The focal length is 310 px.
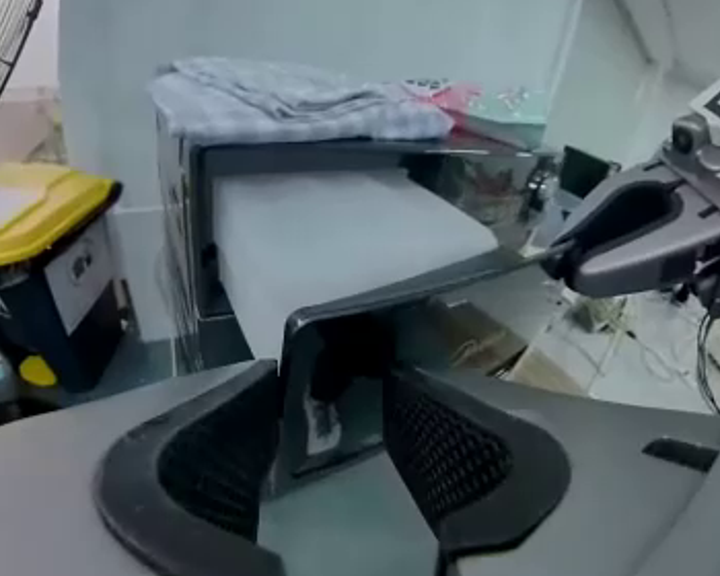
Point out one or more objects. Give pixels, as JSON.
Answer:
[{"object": "yellow-lidded bin", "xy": [21, 262]}]

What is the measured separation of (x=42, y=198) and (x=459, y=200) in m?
0.794

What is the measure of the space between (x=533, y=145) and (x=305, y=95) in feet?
1.015

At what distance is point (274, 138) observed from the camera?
15.0 centimetres

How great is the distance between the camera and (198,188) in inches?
6.40

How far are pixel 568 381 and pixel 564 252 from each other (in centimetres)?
187.8

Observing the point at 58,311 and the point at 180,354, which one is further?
the point at 180,354

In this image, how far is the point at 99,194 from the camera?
564mm

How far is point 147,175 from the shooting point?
72.5 cm

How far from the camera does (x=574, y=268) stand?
0.189 m

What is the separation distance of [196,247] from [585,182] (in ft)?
8.913

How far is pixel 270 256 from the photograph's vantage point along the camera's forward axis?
12.8 centimetres

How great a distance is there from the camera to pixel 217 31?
0.574 meters

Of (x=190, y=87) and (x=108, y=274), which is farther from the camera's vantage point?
(x=108, y=274)

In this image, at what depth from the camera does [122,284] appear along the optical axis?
0.912 meters

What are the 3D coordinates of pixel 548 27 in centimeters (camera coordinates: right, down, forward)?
(112.8, -137.7, 123.2)

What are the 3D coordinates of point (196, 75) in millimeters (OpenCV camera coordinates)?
(-128, -163, 184)

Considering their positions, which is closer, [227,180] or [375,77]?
[227,180]
